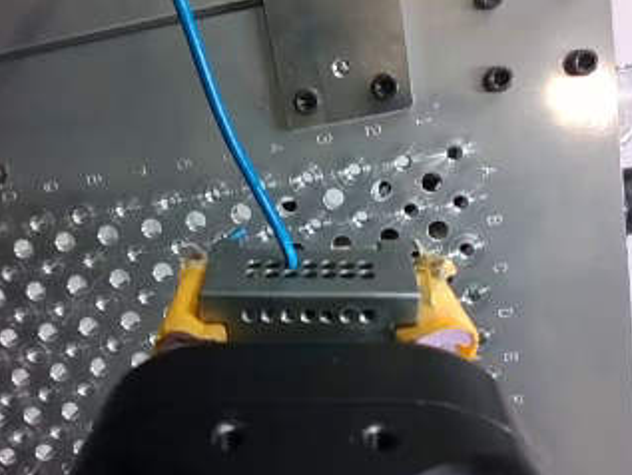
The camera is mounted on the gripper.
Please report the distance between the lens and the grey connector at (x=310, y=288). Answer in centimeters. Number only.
12
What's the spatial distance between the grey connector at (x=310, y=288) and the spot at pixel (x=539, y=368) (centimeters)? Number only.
18
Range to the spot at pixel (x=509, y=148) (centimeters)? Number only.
24
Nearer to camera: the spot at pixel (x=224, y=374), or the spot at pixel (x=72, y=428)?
spot at pixel (x=224, y=374)
